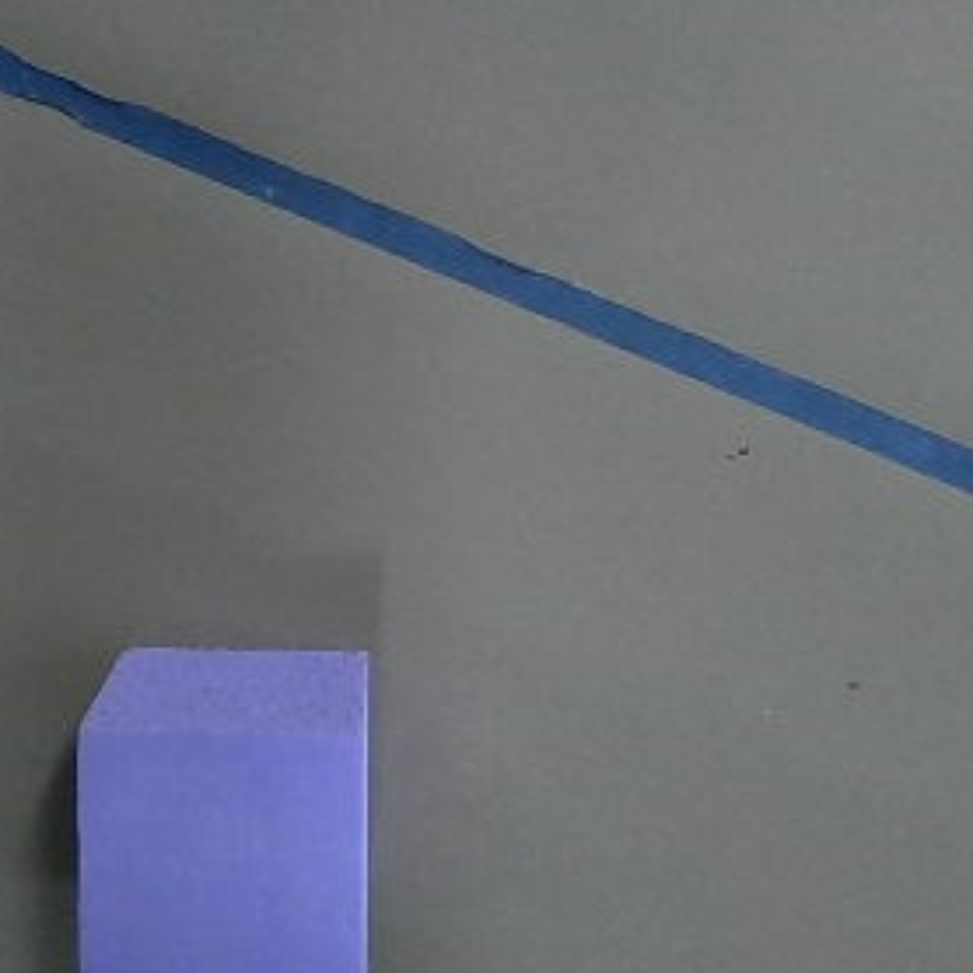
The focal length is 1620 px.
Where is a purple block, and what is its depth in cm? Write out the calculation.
Pixel: (222, 761)
Edges: (82, 827), (365, 827)
Apparent span = 365 - 82 = 283 px
Physical span ~ 5.9 cm
Depth = focal length * physical span / apparent span = 1620 * 5.9 / 283 = 33.8 cm
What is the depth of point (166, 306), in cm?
38.8
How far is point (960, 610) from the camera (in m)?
0.40
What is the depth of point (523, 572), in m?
0.39
